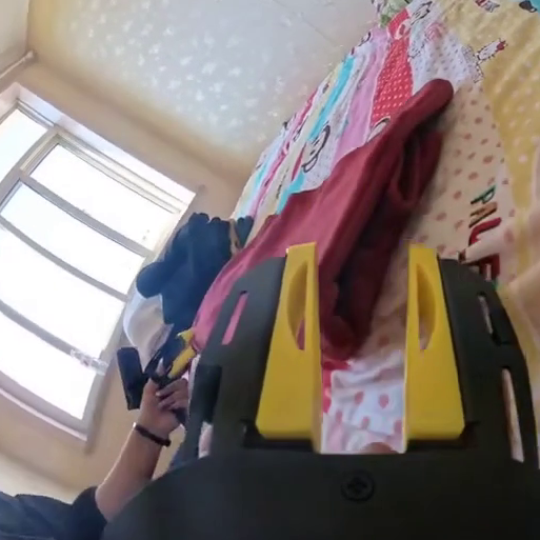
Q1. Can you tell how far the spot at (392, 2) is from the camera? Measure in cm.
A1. Looks like 87.9cm.

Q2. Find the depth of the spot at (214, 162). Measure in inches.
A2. Its depth is about 95.1in.

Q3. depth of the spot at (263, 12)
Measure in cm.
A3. It's about 129.2cm away.

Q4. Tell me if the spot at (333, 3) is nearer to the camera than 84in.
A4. Yes

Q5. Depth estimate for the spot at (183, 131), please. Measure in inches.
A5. 88.1in or so.

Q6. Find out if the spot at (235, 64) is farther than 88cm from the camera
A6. Yes

